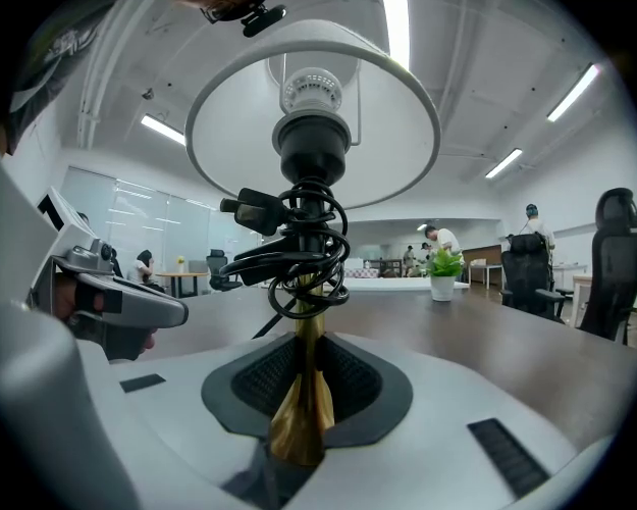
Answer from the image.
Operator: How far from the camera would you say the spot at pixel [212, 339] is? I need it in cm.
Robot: 26.7
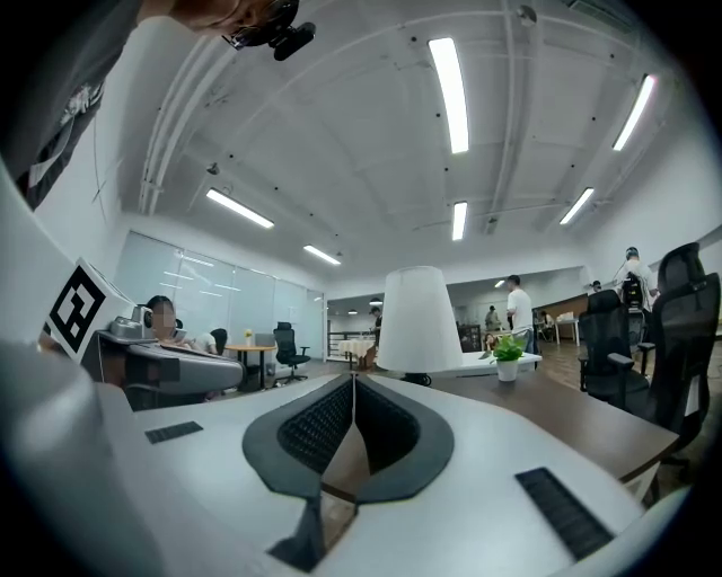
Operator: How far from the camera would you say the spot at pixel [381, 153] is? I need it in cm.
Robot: 232.9
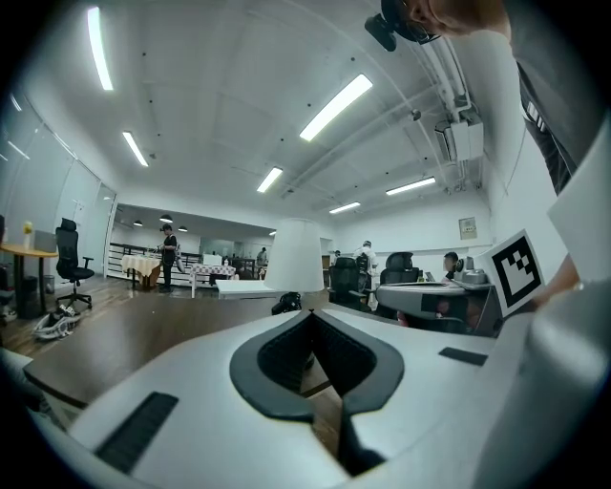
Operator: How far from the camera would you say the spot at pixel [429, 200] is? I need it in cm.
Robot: 361.0
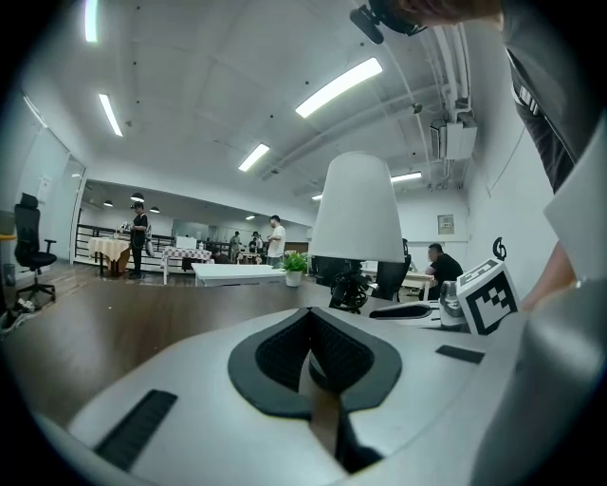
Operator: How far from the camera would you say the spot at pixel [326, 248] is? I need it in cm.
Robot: 18.8
